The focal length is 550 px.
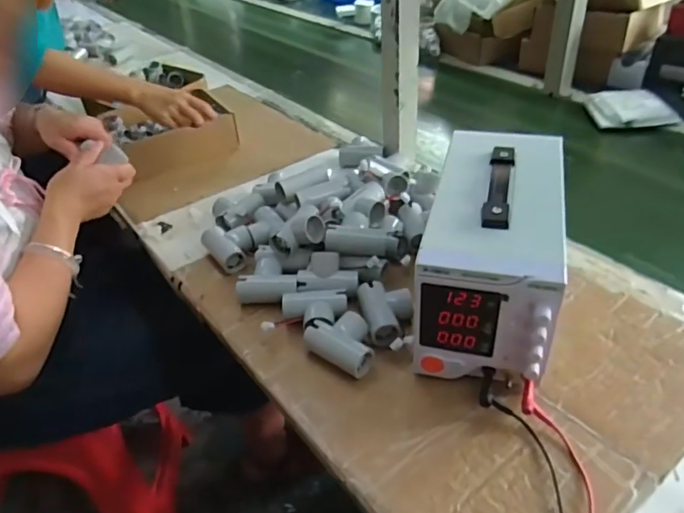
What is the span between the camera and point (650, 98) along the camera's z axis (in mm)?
1051

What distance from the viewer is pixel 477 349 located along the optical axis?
51.9 centimetres

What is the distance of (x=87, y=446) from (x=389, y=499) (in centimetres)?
72.3

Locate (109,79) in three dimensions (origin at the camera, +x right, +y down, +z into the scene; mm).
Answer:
(-398, -303, 933)

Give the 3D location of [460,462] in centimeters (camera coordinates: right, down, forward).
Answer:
(10.5, 18.4, 48.7)

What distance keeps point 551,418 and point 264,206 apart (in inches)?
19.14

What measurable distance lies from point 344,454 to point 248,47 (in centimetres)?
243.5

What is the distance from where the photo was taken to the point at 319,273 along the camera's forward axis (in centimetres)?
66.2

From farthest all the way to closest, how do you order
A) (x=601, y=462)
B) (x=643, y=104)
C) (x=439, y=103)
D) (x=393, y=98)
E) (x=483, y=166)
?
(x=439, y=103) → (x=643, y=104) → (x=393, y=98) → (x=483, y=166) → (x=601, y=462)

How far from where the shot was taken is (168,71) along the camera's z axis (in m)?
1.23

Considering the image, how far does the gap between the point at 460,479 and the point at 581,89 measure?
97.6cm

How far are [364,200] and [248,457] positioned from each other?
0.80 m

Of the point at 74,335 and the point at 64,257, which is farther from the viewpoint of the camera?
the point at 74,335

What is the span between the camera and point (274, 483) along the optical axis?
1243mm

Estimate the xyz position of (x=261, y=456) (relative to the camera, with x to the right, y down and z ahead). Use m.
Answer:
(-0.185, 0.463, 1.261)

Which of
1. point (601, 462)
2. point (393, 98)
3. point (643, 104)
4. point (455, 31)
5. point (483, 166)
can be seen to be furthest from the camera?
point (455, 31)

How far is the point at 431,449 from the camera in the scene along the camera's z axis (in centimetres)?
50.1

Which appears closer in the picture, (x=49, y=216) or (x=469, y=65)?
(x=49, y=216)

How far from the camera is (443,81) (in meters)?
1.40

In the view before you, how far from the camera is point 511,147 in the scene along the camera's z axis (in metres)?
0.61

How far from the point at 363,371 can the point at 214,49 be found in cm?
245.0

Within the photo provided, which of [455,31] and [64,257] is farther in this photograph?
[455,31]

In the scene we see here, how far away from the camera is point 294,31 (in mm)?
2153
